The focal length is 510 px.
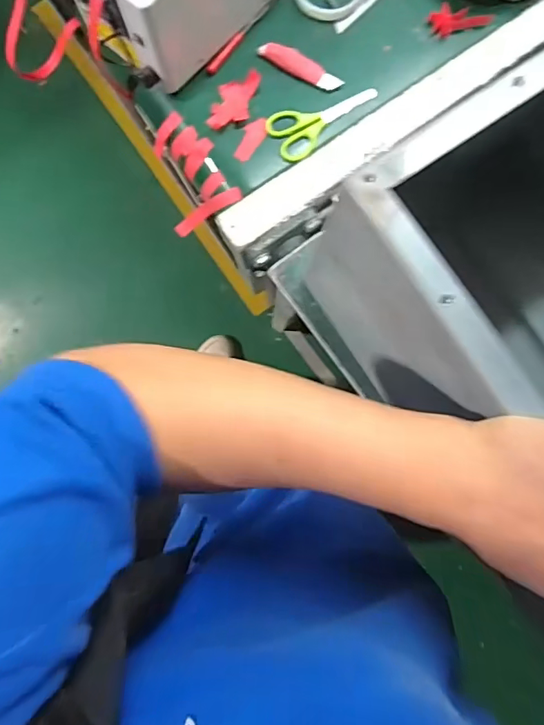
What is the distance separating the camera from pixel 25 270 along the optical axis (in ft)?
4.519

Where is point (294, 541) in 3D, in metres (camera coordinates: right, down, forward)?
(0.017, 0.120, 0.401)

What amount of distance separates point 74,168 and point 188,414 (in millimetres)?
1371

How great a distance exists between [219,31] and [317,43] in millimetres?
118

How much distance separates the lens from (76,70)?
50.73 inches

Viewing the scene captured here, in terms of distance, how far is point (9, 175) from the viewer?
52.69 inches

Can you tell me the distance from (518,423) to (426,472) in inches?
1.78

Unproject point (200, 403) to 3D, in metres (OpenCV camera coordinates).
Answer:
(-0.033, 0.015, 0.246)

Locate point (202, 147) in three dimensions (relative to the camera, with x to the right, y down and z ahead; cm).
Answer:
(-8.0, -25.0, 54.4)

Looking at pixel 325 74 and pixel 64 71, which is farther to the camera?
pixel 64 71

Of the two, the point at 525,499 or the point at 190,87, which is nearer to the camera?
the point at 525,499

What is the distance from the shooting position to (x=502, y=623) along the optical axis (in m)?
0.557

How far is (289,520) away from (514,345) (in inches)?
12.15

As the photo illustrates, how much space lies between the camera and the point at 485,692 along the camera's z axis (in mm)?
552

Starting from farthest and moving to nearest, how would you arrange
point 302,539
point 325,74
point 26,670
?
1. point 325,74
2. point 302,539
3. point 26,670

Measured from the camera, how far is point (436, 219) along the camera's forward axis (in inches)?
20.71

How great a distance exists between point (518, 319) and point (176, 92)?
455 millimetres

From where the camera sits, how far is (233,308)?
133.8cm

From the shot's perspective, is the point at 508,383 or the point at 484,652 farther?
the point at 484,652

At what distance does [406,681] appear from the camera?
240mm

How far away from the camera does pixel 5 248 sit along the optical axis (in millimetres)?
1366

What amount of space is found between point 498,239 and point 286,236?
0.224 m

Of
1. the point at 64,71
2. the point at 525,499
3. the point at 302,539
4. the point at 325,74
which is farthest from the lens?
the point at 64,71
